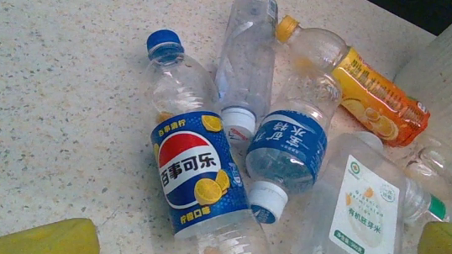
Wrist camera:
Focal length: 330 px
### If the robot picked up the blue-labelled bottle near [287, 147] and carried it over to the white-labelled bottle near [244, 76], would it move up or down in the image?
up

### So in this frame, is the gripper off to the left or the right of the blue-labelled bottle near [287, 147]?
left

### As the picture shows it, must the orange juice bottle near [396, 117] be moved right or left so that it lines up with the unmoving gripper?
left

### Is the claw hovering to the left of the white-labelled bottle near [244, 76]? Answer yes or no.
no

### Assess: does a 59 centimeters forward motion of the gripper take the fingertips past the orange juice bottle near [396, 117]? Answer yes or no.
yes

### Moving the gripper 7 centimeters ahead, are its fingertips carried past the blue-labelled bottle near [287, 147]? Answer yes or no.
no

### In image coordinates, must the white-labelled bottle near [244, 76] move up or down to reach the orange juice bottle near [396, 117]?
down

